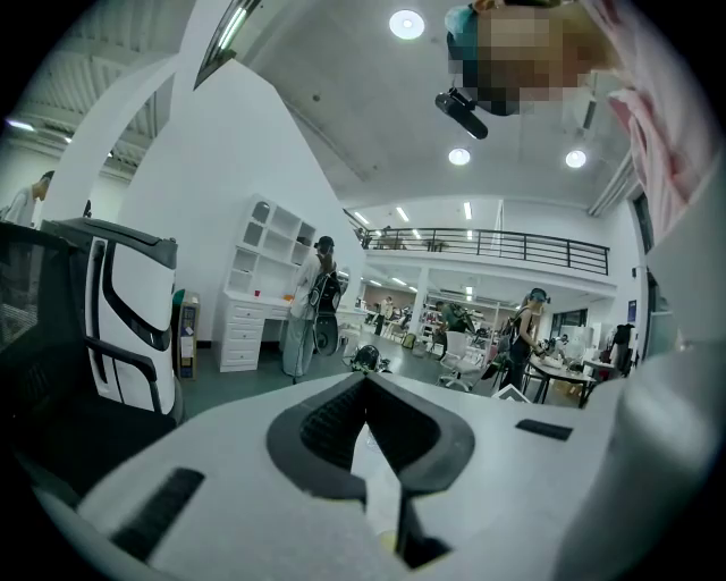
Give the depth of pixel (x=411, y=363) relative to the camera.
~313 centimeters
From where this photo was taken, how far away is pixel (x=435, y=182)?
~495 centimeters
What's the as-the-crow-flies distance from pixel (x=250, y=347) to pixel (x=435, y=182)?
~651 centimeters
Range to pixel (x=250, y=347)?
~149 centimeters
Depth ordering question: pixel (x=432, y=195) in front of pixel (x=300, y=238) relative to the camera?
no
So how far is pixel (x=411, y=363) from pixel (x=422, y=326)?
~173 centimeters
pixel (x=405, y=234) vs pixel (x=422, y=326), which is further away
pixel (x=405, y=234)
